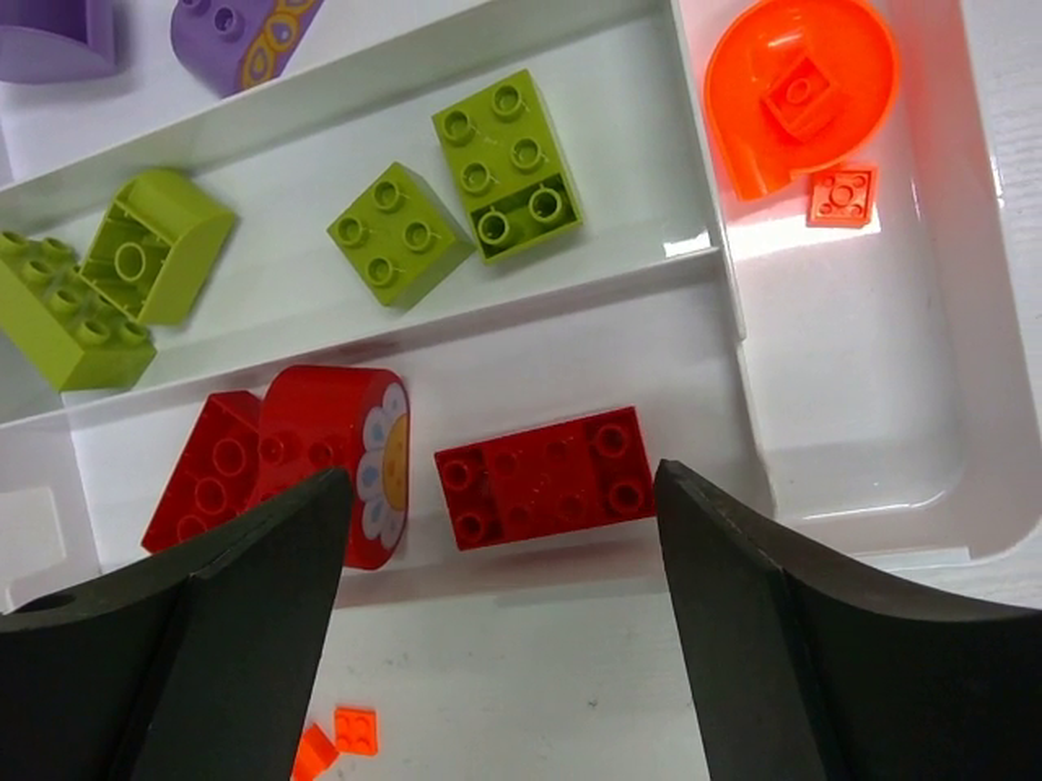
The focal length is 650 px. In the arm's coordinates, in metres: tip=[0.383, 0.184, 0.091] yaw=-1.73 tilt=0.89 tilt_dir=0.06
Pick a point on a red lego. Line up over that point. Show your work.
Red lego: pixel (573, 475)
Where the gripper would land: (542, 459)
Gap right in the picture: about 0.009 m
Gap up in the picture: about -0.005 m
Picture right, in the arm's axes = (cos(yaw), sin(yaw)) = (cos(-1.73), sin(-1.73)) = (-0.159, -0.987)
Picture up, in the arm's axes = (-sin(yaw), cos(yaw)) = (0.987, -0.159)
Move = gap right * picture right + gap up * picture up = 0.009 * (-0.159, -0.987) + (-0.005) * (0.987, -0.159) = (-0.006, -0.008) m
Goal = tip + move = (0.383, 0.184) + (-0.006, -0.008) = (0.377, 0.176) m
Distance to move = sqrt((-0.006)^2 + (-0.008)^2) = 0.010 m
Lined up to begin with (within 0.02 m)? 0.010 < 0.02, so yes
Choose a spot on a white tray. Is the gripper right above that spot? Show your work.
White tray: pixel (866, 415)
Where the gripper would land: (542, 459)
Gap right in the picture: about 0.091 m
Gap up in the picture: about 0.012 m
Picture right, in the arm's axes = (cos(yaw), sin(yaw)) = (cos(-1.73), sin(-1.73)) = (-0.159, -0.987)
Picture up, in the arm's axes = (-sin(yaw), cos(yaw)) = (0.987, -0.159)
Move = gap right * picture right + gap up * picture up = 0.091 * (-0.159, -0.987) + 0.012 * (0.987, -0.159) = (-0.003, -0.092) m
Goal = tip + move = (0.383, 0.184) + (-0.003, -0.092) = (0.380, 0.092) m
Distance to move = sqrt((-0.003)^2 + (-0.092)^2) = 0.092 m
Lined up (within 0.02 m)? 0.092 >= 0.02, so no
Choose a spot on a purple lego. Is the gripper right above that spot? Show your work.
Purple lego: pixel (236, 44)
Where the gripper would land: (542, 459)
Gap right in the picture: about -0.097 m
Gap up in the picture: about 0.132 m
Picture right, in the arm's axes = (cos(yaw), sin(yaw)) = (cos(-1.73), sin(-1.73)) = (-0.159, -0.987)
Picture up, in the arm's axes = (-sin(yaw), cos(yaw)) = (0.987, -0.159)
Move = gap right * picture right + gap up * picture up = -0.097 * (-0.159, -0.987) + 0.132 * (0.987, -0.159) = (0.146, 0.075) m
Goal = tip + move = (0.383, 0.184) + (0.146, 0.075) = (0.529, 0.259) m
Distance to move = sqrt(0.146^2 + 0.075^2) = 0.164 m
Lined up (within 0.02 m)? 0.164 >= 0.02, so no
